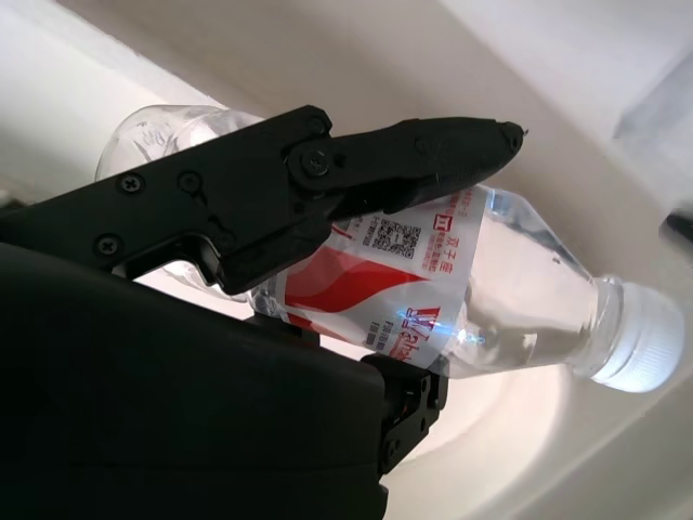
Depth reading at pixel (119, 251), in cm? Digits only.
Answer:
6.8
